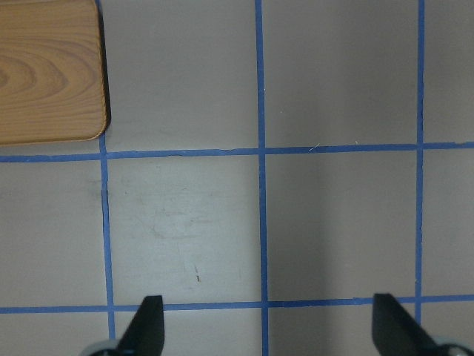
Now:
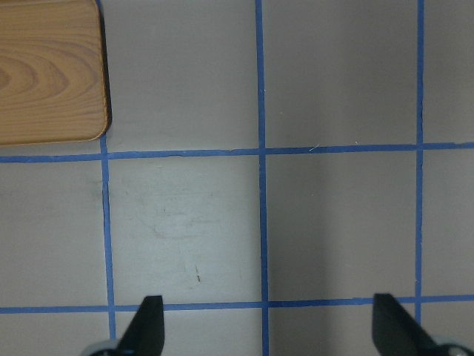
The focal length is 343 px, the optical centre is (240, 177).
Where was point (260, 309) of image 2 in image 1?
[259, 309]
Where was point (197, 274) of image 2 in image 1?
[196, 274]
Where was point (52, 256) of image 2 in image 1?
[51, 256]
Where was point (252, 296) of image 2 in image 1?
[251, 296]
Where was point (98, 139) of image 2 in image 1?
[97, 139]
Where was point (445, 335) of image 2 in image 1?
[445, 335]
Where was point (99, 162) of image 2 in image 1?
[98, 161]
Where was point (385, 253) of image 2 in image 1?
[385, 253]
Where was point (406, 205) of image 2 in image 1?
[406, 204]
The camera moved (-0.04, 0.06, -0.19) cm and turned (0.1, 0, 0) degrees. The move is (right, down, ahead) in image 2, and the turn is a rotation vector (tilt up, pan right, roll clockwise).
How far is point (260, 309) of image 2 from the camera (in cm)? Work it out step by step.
Same point in image 1: (259, 309)
Lens distortion: small
Without the rotation = (259, 309) rotated by (-0.1, 0, 0) degrees = (259, 310)
Parallax in x = 259 - 260 = -1 px, too small to triangulate
Depth by eye: about 53.7 cm
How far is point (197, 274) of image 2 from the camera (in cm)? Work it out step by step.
Same point in image 1: (196, 274)
Lens distortion: small
Without the rotation = (196, 274) rotated by (-0.1, 0, 0) degrees = (196, 275)
Parallax in x = 196 - 197 = -1 px, too small to triangulate
Depth by eye: about 53.3 cm
